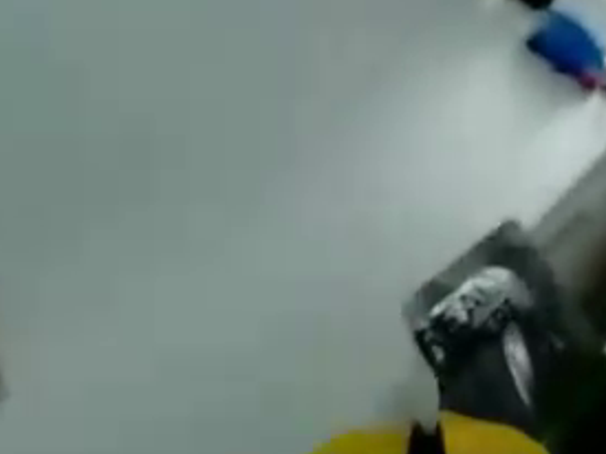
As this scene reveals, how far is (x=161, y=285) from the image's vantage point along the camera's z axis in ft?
0.525

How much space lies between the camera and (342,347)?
0.555 ft

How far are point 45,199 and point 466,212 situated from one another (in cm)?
21.4

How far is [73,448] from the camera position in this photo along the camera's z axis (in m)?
0.114

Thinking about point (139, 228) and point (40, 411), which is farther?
point (139, 228)

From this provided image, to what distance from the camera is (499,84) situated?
1.360 ft

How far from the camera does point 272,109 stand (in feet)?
0.808

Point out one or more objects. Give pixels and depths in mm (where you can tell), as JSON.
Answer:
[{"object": "white worktop", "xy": [168, 117], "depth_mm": 213}, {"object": "sachet", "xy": [543, 338]}]

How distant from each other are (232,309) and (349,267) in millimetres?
56

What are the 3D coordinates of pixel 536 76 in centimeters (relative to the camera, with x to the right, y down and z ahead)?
(28.0, -18.8, 50.2)

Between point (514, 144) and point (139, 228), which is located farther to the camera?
point (514, 144)

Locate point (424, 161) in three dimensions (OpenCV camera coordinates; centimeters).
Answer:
(7.2, -3.9, 27.0)

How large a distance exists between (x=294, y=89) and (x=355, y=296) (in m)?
0.138

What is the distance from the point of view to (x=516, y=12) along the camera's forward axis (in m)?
0.734

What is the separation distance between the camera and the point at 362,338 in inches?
6.86

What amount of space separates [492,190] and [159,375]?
0.757 ft

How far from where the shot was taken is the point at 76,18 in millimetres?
234

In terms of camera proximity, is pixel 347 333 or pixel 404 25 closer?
pixel 347 333
